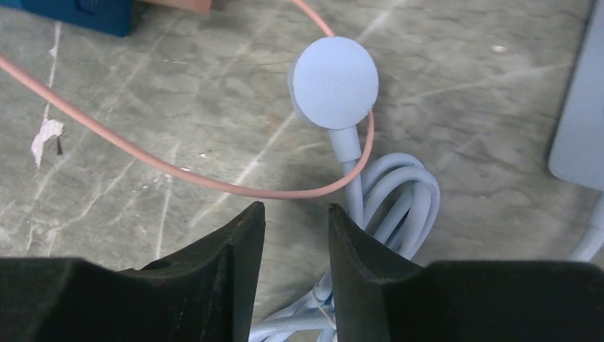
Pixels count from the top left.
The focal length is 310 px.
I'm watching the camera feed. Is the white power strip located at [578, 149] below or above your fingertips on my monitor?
Above.

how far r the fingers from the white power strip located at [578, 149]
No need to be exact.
Approx. 14 cm.

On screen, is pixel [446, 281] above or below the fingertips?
Below.

